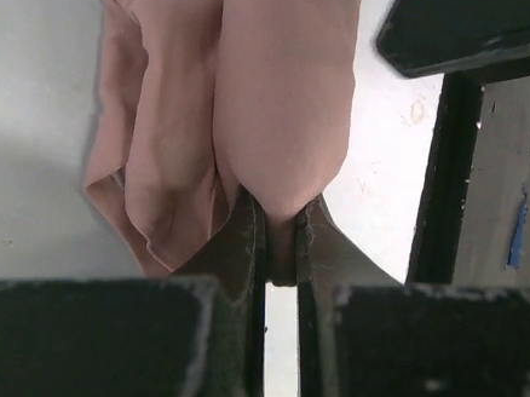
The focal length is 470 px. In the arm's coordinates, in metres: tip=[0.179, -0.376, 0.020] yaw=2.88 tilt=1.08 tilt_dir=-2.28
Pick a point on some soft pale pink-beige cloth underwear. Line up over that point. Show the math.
Soft pale pink-beige cloth underwear: at (226, 88)
Spot straight below the gripper: (254, 194)
Error right in the image ≈ -0.029 m
Error up in the image ≈ 0.030 m
Image right, in the arm's axes = (cos(yaw), sin(yaw)) = (cos(2.88), sin(2.88)) = (-0.966, 0.259)
Image up, in the arm's axes = (-sin(yaw), cos(yaw)) = (-0.259, -0.966)
Move = error right × image right + error up × image up = -0.029 × (-0.966, 0.259) + 0.030 × (-0.259, -0.966) = (0.020, -0.036) m
Goal = tip + move = (0.179, -0.376) + (0.020, -0.036) = (0.199, -0.412) m
Distance to move = √(0.020² + (-0.036)²) = 0.041 m
Lined up to begin with (within 0.02 m)? 0.041 ≥ 0.02, so no
